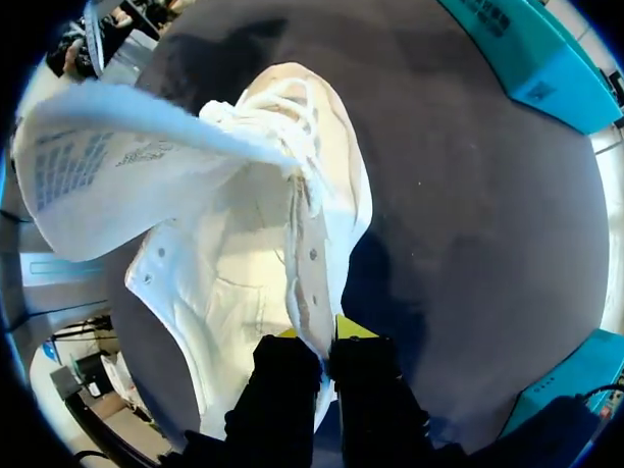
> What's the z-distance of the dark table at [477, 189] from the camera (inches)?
6.1 in
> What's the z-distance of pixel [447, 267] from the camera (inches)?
6.2 in
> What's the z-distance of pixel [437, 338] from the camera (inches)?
6.1 in
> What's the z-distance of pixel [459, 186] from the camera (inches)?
6.2 in
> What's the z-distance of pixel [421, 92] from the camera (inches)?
6.6 in
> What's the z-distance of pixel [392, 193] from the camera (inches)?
6.6 in
